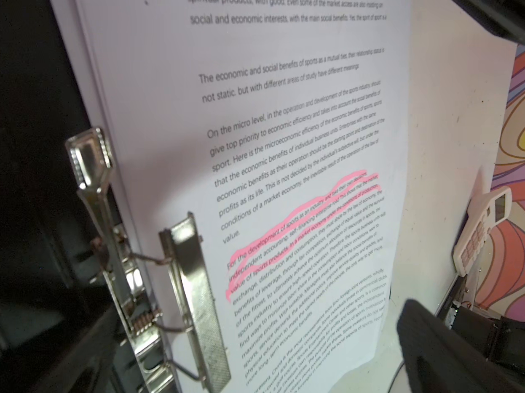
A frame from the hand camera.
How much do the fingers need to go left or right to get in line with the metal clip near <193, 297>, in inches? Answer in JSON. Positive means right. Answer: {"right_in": -0.7}
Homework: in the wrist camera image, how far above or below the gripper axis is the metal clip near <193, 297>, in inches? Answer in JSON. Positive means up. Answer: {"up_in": 0.4}
